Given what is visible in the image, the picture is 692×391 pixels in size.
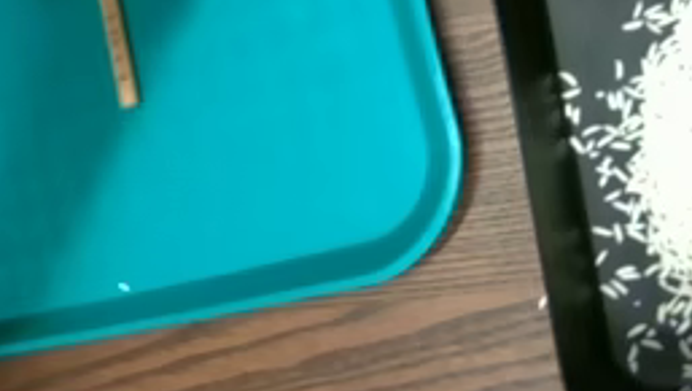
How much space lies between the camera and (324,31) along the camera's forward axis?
33.0 centimetres

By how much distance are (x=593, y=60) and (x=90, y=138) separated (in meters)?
0.209

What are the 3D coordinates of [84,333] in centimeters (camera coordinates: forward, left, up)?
(37.4, 11.3, -5.9)

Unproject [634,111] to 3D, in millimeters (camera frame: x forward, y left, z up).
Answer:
(293, -92, 28)

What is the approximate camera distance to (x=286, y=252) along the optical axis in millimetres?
346

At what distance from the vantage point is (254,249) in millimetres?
351

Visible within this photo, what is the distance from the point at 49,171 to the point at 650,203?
0.811ft

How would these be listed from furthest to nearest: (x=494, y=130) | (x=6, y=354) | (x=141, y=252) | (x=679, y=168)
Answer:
(x=6, y=354)
(x=141, y=252)
(x=494, y=130)
(x=679, y=168)

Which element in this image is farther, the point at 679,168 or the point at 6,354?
the point at 6,354

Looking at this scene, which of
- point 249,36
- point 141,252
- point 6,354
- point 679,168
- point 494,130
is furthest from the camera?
point 6,354

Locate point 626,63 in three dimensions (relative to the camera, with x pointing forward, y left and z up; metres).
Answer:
(0.293, -0.090, 0.043)

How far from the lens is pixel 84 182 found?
377 millimetres

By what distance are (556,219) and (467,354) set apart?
61 mm

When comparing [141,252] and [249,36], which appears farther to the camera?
[141,252]

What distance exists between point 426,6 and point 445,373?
5.19 inches

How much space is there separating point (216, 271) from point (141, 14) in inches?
4.40

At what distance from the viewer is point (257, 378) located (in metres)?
0.359

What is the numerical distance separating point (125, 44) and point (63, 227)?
89mm

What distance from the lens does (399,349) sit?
1.099 ft

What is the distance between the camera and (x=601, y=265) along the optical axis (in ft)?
0.995

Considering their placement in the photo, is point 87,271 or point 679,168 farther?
point 87,271

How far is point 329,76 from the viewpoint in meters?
0.331

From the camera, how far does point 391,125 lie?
325 millimetres
